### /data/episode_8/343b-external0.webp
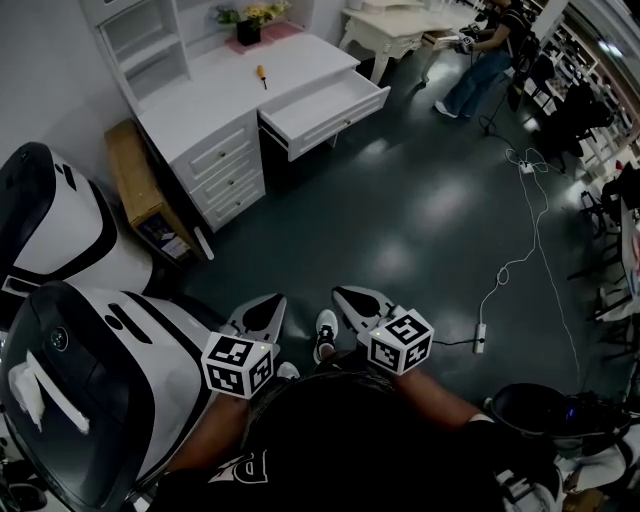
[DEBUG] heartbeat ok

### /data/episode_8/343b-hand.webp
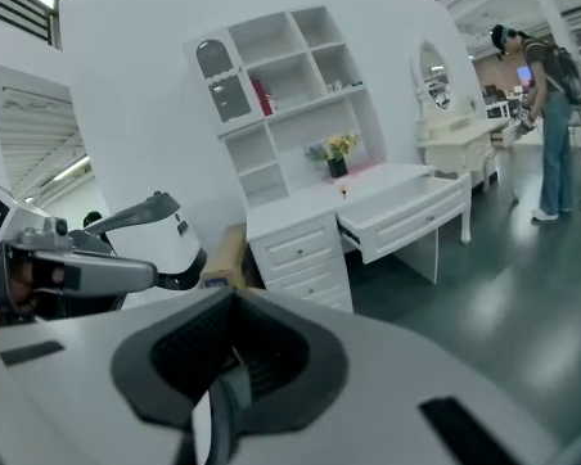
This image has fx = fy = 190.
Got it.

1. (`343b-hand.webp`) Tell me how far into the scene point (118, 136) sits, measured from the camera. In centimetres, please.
97.9 cm
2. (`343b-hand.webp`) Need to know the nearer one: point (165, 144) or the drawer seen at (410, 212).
the drawer seen at (410, 212)
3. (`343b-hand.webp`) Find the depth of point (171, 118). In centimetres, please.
104.1 cm
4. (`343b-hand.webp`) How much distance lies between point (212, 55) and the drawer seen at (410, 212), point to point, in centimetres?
126.9 cm
